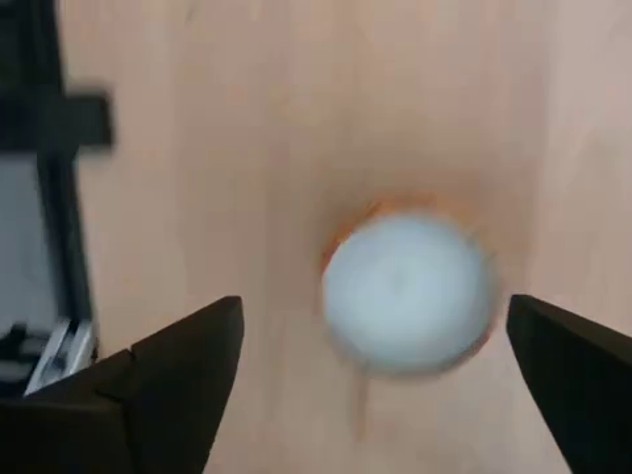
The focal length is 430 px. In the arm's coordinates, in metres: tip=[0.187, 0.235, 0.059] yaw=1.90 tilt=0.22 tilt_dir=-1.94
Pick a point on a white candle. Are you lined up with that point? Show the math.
White candle: at (408, 292)
Where the gripper would land: (383, 273)
Gap right in the picture ≈ 0.008 m
Gap up in the picture ≈ -0.007 m
Picture right, in the arm's axes = (cos(yaw), sin(yaw)) = (cos(1.90), sin(1.90)) = (-0.323, 0.946)
Picture up, in the arm's axes = (-sin(yaw), cos(yaw)) = (-0.946, -0.323)
Move = gap right · picture right + gap up · picture up = 0.008 · (-0.323, 0.946) + (-0.007) · (-0.946, -0.323) = (0.004, 0.010) m
New position = tip + move = (0.187, 0.235) + (0.004, 0.010) = (0.191, 0.245) m
Length of the move = √(0.004² + 0.010²) = 0.011 m
Lined up (within 0.02 m)? 0.011 < 0.02, so yes
